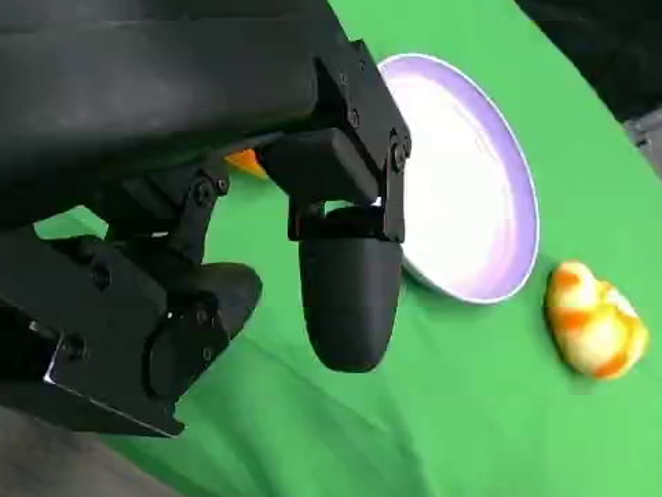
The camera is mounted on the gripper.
(1) Estimate the camera's range to the plate at x=516, y=227. No need to be exact.
Solution: 46 cm
(2) Estimate the camera's range to the surface at x=659, y=13. No need to be exact.
Solution: 103 cm
(3) Estimate the camera's range to the surface at x=209, y=450. No need to be exact.
Solution: 25 cm
(4) Estimate the camera's range to the surface at x=598, y=361. No need to be exact.
Solution: 44 cm
